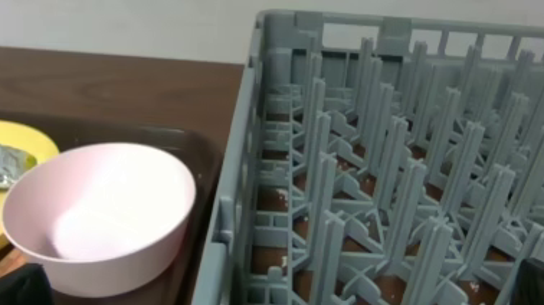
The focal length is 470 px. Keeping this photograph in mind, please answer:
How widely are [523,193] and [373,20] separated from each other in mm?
228

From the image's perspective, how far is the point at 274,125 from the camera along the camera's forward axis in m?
0.453

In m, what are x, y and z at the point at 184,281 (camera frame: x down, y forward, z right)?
(0.083, 0.304, -0.056)

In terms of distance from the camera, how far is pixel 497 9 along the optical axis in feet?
1.838

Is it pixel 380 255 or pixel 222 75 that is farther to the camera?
pixel 222 75

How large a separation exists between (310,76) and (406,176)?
0.750 feet

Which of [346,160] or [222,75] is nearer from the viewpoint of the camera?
[346,160]

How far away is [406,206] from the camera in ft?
0.940

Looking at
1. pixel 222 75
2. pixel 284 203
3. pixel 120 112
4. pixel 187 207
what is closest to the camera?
pixel 187 207

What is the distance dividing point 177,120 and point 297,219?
18.7 centimetres

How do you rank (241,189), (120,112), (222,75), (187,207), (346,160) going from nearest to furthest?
(241,189)
(187,207)
(346,160)
(120,112)
(222,75)

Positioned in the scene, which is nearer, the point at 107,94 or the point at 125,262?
the point at 125,262

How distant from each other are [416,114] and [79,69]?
39.7 cm

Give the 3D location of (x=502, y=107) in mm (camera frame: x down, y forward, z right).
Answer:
(-50, 509, 254)

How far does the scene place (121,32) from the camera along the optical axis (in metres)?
0.587

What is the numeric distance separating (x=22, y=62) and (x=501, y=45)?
1.890 feet

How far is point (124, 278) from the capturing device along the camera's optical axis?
27.5cm

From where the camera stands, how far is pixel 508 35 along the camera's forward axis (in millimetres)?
495

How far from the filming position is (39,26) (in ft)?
1.932

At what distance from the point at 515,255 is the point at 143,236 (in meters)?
0.263

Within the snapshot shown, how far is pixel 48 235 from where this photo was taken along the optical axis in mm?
315

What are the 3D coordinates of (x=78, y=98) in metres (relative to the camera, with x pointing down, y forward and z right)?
(-0.059, 0.502, -0.209)

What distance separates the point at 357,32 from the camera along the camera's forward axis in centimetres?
49.6
